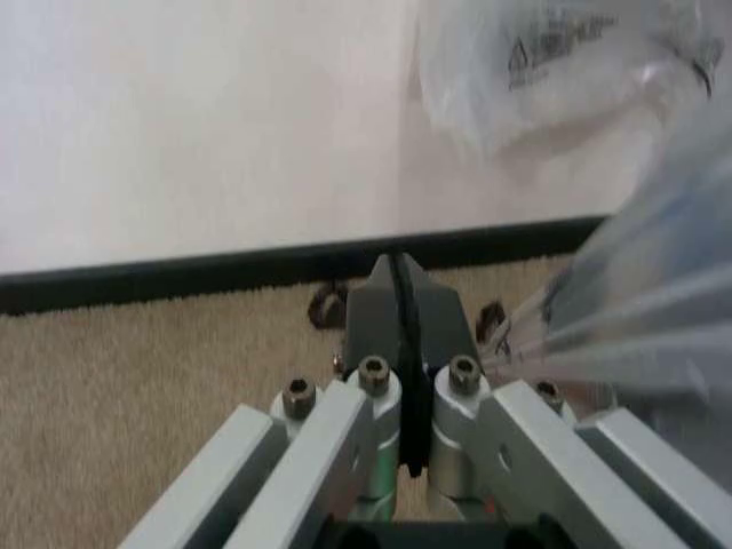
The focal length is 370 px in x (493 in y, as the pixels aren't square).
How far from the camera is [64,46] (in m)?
0.292

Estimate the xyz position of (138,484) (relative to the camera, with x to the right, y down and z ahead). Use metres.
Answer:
(-0.222, 0.153, 0.363)

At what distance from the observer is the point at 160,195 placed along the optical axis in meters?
0.382

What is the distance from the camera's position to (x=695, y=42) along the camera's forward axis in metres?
0.300

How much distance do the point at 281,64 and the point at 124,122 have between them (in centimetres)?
15.0

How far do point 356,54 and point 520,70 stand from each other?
0.457 ft

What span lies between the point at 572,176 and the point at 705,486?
446mm

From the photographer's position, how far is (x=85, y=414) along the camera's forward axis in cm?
39.7

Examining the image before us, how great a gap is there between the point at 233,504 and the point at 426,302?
7.1 centimetres

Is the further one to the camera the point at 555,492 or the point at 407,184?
the point at 407,184

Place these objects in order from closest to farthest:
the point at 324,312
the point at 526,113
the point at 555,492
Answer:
the point at 555,492
the point at 526,113
the point at 324,312

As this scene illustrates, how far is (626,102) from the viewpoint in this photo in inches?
13.76

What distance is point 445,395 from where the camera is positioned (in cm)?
8.9

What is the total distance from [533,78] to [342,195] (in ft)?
0.670

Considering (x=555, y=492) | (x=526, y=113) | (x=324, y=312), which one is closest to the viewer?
(x=555, y=492)

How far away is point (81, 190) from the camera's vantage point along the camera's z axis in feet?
1.204

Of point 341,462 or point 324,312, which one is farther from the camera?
point 324,312

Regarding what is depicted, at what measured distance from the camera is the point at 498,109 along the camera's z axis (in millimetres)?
307

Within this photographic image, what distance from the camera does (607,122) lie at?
0.406 m

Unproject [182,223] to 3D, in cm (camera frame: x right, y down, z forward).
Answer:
(-20.0, -4.4, 40.7)

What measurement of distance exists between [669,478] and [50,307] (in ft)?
1.917

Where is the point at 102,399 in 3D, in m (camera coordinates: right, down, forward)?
(-0.289, 0.101, 0.406)

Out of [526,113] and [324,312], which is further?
[324,312]
